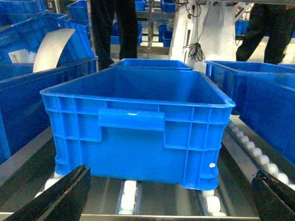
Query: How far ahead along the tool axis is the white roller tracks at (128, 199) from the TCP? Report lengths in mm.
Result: 144 mm
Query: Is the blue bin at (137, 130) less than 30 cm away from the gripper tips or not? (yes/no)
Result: yes
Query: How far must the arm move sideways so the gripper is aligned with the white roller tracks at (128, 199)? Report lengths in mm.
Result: 54 mm to the left
